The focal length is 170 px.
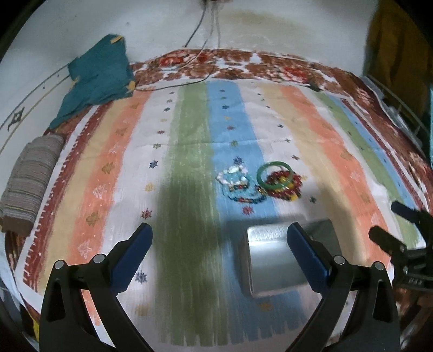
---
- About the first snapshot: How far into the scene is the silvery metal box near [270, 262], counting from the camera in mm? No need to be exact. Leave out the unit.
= 232
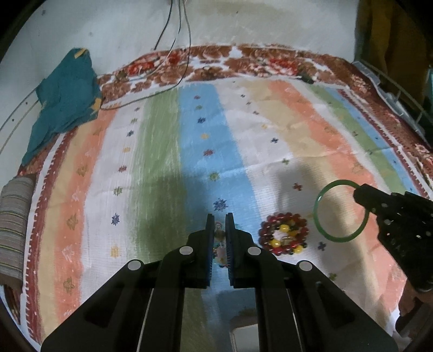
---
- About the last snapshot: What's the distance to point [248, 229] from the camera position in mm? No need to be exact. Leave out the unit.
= 243
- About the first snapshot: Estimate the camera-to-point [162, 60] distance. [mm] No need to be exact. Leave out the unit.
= 724
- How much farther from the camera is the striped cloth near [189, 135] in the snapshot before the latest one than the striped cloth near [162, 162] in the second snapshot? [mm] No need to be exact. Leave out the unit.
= 91
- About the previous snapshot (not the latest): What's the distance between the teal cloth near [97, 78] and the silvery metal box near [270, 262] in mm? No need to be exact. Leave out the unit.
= 933
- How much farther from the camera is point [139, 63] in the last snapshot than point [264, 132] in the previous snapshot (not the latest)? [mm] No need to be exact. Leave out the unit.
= 192
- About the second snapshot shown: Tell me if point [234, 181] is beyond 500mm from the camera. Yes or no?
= No.
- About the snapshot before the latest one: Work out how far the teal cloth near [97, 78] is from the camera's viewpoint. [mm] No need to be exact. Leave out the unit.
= 517
